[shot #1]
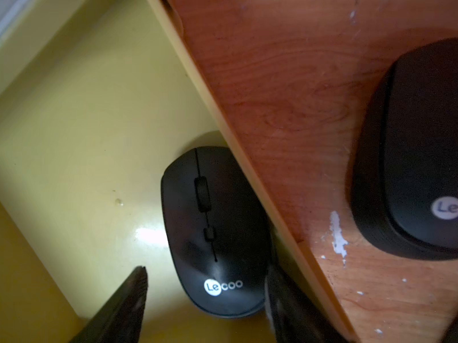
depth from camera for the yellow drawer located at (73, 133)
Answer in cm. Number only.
12.6
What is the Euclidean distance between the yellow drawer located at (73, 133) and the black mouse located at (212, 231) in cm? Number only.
11.9
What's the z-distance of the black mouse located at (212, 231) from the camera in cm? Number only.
9.9
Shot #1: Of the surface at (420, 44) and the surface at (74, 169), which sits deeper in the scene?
surface at (74, 169)
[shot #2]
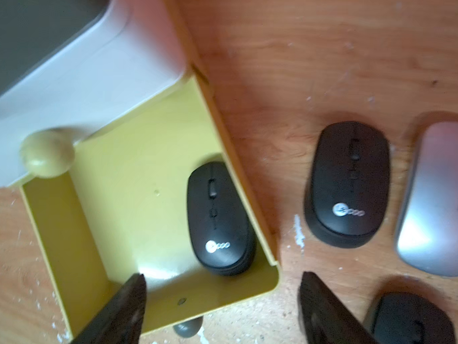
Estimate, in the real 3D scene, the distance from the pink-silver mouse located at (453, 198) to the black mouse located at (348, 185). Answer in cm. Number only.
7.1
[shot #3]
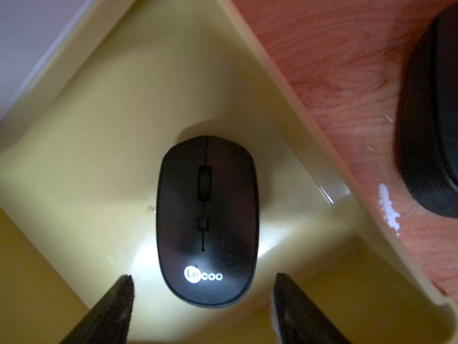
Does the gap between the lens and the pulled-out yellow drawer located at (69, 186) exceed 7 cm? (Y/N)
Y
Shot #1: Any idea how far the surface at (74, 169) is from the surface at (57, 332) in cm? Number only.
12.1
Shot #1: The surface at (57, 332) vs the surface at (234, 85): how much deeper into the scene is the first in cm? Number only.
2.2
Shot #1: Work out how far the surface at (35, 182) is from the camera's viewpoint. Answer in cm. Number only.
13.7
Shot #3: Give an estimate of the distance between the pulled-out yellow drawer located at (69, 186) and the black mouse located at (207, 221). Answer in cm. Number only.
11.1
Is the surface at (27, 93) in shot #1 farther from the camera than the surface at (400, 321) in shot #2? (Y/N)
N
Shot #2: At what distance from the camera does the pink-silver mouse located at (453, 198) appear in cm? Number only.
16.7
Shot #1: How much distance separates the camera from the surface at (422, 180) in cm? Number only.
9.3
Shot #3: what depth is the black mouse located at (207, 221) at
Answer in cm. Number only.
10.5
